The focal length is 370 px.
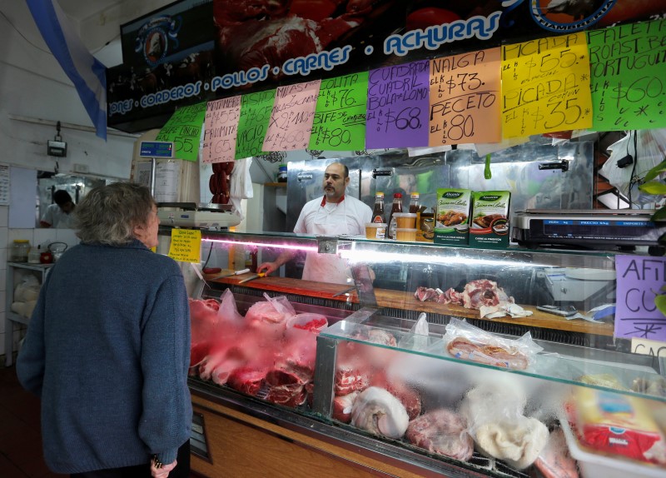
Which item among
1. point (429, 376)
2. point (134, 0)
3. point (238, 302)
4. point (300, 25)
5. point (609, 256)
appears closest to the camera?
point (609, 256)

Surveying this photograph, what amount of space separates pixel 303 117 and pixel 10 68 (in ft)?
16.0

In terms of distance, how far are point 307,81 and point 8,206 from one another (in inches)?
190

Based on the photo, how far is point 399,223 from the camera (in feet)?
6.69

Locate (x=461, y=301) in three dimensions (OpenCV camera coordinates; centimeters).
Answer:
(86, 41, 244)

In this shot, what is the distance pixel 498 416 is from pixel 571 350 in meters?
0.66

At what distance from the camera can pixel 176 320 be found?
5.03 feet

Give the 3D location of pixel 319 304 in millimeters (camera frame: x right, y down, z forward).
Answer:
(-97, 460, 2574)

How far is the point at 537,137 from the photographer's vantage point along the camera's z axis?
3271 mm

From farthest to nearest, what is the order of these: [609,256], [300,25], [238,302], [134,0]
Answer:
[134,0]
[238,302]
[300,25]
[609,256]

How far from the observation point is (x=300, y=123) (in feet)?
7.08

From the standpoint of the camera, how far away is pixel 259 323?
2207mm

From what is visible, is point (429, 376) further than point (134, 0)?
No

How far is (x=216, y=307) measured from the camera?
249 centimetres

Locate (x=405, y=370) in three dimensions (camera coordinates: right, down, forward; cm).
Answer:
(34, 62, 171)

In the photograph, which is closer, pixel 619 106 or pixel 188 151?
pixel 619 106

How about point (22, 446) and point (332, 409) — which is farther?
point (22, 446)

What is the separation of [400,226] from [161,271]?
122 cm

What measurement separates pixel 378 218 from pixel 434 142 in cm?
76

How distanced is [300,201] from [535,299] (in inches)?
188

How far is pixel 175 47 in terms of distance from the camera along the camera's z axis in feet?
9.32

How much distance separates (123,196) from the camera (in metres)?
1.60

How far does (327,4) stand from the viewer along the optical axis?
2.17 meters
